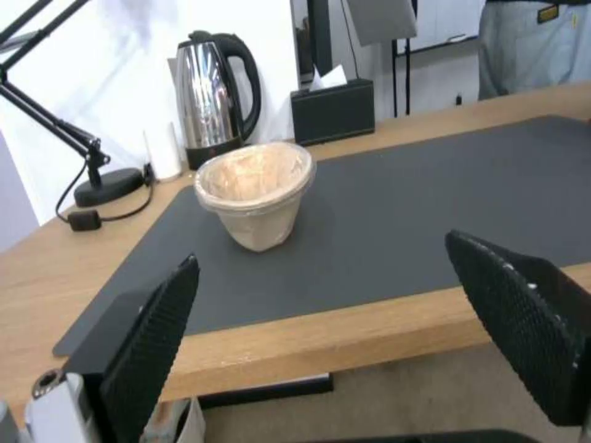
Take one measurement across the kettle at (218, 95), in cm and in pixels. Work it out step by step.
Real size ≈ 20.1 cm
Endpoints: (177, 104), (260, 87)
Size in pixels = √((260 − 177)² + (104 − 87)²) = 85 px
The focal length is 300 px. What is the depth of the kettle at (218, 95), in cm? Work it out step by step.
Distance from the camera = focal length × real size / size in pixels = 300 × 20.1 / 85 = 70.9 cm
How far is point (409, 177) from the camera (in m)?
0.46
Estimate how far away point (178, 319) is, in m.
0.10
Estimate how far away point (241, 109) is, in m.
0.80
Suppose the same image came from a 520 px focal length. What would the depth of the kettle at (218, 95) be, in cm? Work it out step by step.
Distance from the camera = focal length × real size / size in pixels = 520 × 20.1 / 85 = 123.0 cm
